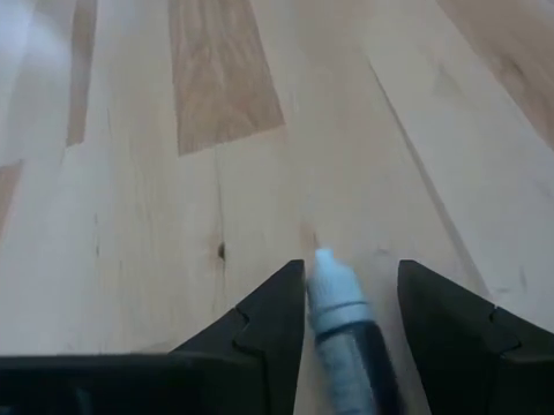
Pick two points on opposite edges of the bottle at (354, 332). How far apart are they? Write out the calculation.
Physical span ≈ 1.8 cm
Edge pixels: (317, 343), (378, 326)
Span in the image = √((378 − 317)² + (343 − 326)²) = 63 px
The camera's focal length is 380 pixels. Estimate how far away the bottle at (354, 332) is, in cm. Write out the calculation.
Distance from the camera = focal length × physical span / span in the image = 380 × 1.8 / 63 = 10.9 cm
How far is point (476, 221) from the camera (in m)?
0.122
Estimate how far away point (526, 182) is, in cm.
12.6
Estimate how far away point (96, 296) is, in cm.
12.8
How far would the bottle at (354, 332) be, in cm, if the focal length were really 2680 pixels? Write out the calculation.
Distance from the camera = focal length × physical span / span in the image = 2680 × 1.8 / 63 = 76.6 cm
